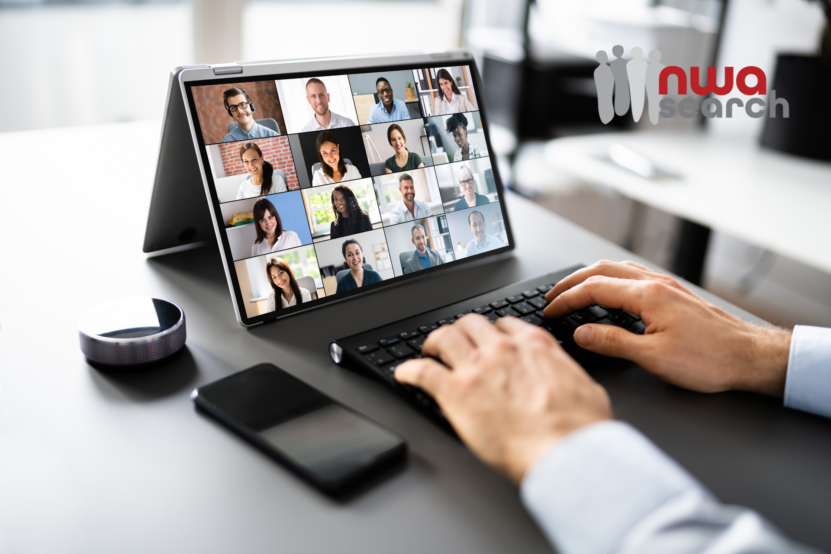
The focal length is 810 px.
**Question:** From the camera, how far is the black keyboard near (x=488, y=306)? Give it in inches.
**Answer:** The camera is 26.0in from the black keyboard near (x=488, y=306).

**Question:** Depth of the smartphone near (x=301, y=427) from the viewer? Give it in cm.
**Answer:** Approximately 51.8cm.

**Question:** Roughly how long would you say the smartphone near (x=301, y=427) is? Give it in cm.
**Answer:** I'd guess 13.3cm.

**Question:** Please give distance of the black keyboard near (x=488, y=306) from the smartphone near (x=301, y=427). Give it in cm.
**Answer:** Just about 20.8cm.

